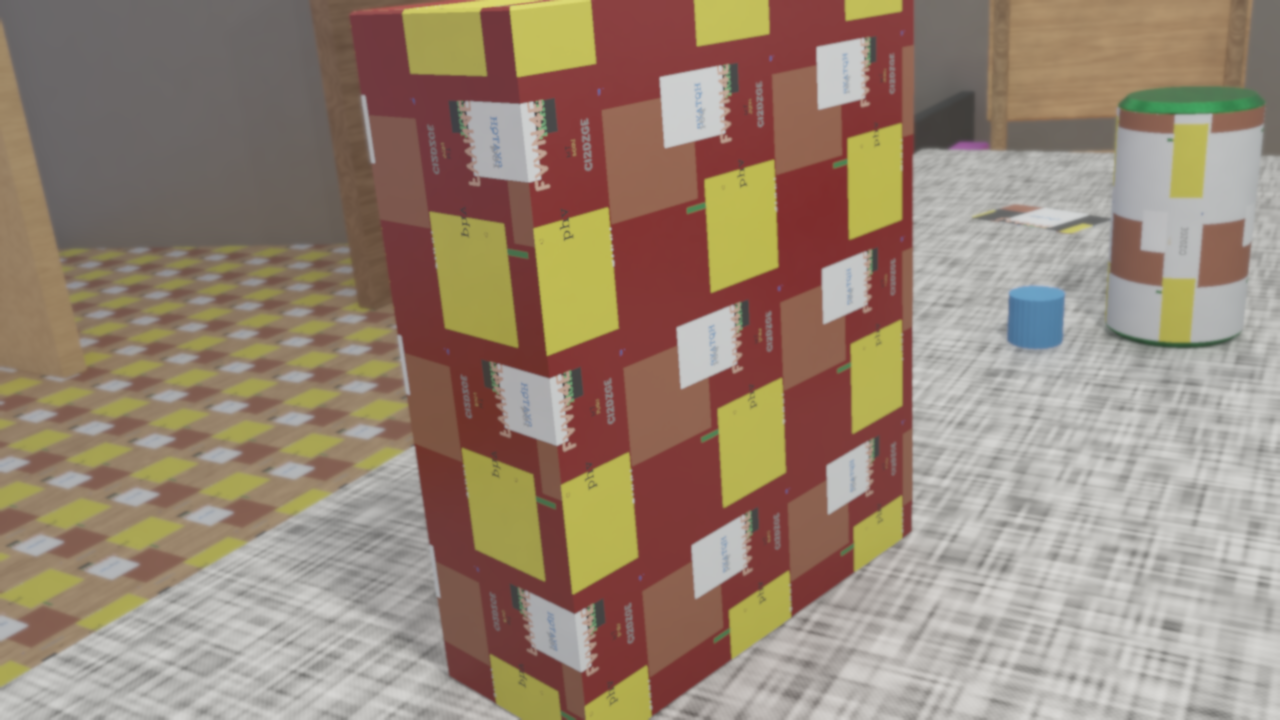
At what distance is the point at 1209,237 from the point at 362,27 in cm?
43.7

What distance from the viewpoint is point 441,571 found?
354 mm

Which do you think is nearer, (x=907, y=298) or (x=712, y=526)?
(x=712, y=526)

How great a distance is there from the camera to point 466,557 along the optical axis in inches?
13.43

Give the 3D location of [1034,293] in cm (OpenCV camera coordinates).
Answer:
(20.4, -3.4, 61.1)

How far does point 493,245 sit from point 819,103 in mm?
116

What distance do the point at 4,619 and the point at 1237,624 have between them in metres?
1.81

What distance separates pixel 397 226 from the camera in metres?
0.32

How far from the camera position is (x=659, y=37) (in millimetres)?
295

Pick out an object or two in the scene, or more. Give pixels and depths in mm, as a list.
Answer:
- cap [1036,317]: 602 mm

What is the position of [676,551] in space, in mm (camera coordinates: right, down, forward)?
(10, 55, 337)

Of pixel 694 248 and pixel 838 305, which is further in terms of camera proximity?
pixel 838 305

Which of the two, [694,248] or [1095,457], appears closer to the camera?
[694,248]

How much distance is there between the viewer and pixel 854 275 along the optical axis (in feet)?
1.24

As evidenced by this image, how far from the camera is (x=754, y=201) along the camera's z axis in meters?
0.33

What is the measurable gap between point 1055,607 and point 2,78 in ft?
9.13

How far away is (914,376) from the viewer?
584 mm

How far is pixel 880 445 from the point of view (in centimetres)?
40.7
